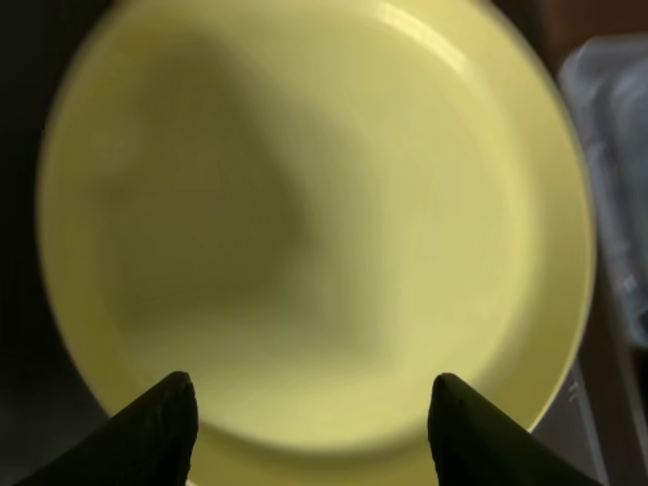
I want to know how far the surface at (x=521, y=213) is from the camera. Report lengths in centimetres.
Answer:
17.2
If I'm looking through this camera, how far away is the surface at (x=461, y=335)? Report lengths in centimetres.
Answer:
16.3
Estimate the camera's range to the surface at (x=338, y=69). Report lengths in centimetres.
Answer:
15.3
For this image, determine the depth of the surface at (x=290, y=263). Report lengths in centimetres.
Answer:
14.4
Please report how much more distance separates the camera from the surface at (x=593, y=436) than from the surface at (x=219, y=88). Report lengths in centimetres.
Answer:
4.7
Camera distance of the surface at (x=154, y=259)? Report lengths in centimetres.
Answer:
12.7
I'm wondering how far the surface at (x=338, y=69) is from the surface at (x=290, y=263). Report lengths in centimetres.
Answer:
7.0
